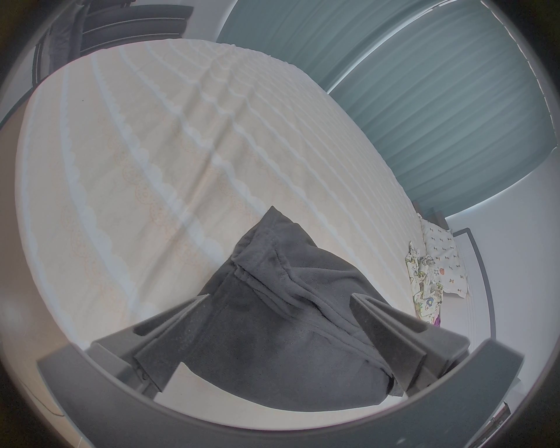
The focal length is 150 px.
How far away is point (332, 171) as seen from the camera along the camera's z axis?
0.328 metres

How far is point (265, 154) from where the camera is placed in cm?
22.3

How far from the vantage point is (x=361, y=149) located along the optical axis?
0.626 metres

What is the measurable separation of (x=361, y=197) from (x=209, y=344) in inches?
16.88

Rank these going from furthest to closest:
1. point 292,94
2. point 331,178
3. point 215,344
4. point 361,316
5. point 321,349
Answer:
point 292,94
point 331,178
point 321,349
point 215,344
point 361,316

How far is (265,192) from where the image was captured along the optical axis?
0.641 feet

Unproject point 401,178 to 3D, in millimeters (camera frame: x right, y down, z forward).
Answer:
(1241, -462, 1254)

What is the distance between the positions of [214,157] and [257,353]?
214mm

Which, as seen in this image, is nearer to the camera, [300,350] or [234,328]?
[234,328]

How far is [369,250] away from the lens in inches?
11.85

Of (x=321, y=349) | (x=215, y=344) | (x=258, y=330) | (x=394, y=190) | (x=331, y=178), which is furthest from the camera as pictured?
(x=394, y=190)

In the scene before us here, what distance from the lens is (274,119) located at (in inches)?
11.14

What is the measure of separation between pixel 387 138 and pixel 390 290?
1.421m

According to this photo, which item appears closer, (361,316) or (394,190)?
(361,316)

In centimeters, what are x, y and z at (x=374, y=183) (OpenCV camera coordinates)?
(35.9, -15.3, 50.9)

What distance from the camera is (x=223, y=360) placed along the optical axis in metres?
0.092

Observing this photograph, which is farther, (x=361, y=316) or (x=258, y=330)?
(x=258, y=330)

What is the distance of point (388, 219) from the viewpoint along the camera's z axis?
46.2 cm

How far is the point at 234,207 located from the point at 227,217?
1.4 cm

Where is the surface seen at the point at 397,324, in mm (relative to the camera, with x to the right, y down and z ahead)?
(51, 43, 47)

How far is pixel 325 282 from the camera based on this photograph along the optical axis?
186mm

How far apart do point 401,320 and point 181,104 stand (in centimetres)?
32.1

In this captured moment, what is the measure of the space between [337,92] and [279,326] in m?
1.646
